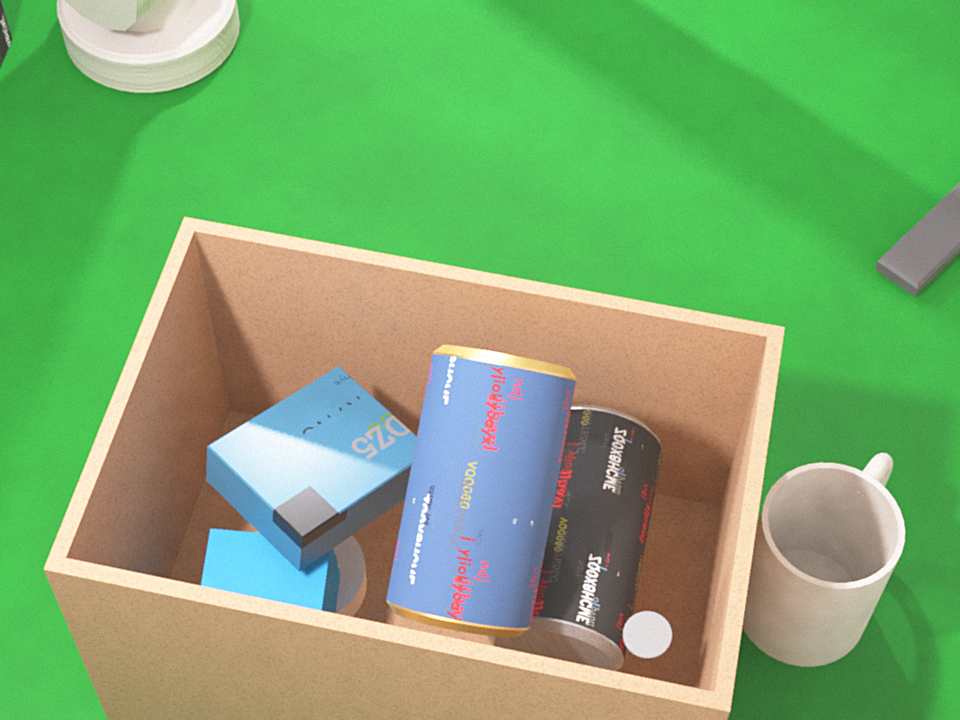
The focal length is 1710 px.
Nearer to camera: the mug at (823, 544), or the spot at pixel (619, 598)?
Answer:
The spot at pixel (619, 598).
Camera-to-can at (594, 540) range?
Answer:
0.806 m.
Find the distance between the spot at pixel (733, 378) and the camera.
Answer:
0.852 m.
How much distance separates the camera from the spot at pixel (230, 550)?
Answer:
0.845 m.
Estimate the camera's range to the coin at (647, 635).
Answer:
0.798 m.
